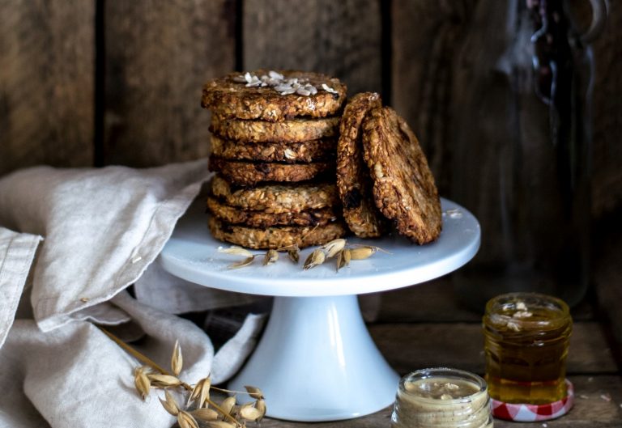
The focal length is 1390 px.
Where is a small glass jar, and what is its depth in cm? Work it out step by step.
Pixel: (526, 348)
Endpoints: (526, 293), (527, 403)
Span in pixels = sqrt((527 - 526)^2 + (403 - 293)^2) = 110 px
Real span: about 5.7 cm
Depth = focal length * real span / span in pixels = 1390 * 5.7 / 110 = 72.0 cm
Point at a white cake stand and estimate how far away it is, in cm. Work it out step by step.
Pixel: (319, 314)
Endpoints: (164, 268), (475, 253)
Span in pixels = sqrt((475 - 164)^2 + (268 - 253)^2) = 311 px
Real span: about 16.3 cm
Depth = focal length * real span / span in pixels = 1390 * 16.3 / 311 = 72.9 cm
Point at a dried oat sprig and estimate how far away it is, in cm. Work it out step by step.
Pixel: (172, 382)
Endpoints: (99, 327), (240, 427)
Span in pixels = sqrt((240 - 99)^2 + (427 - 327)^2) = 173 px
Real span: about 8.6 cm
Depth = focal length * real span / span in pixels = 1390 * 8.6 / 173 = 69.1 cm
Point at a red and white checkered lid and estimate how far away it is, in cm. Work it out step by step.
Pixel: (534, 408)
Endpoints: (492, 415), (573, 402)
Span in pixels = sqrt((573 - 492)^2 + (415 - 402)^2) = 82 px
Real span: about 4.2 cm
Depth = focal length * real span / span in pixels = 1390 * 4.2 / 82 = 71.2 cm
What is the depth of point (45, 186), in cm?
77.2
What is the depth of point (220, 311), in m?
0.82
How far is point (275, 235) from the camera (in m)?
0.70
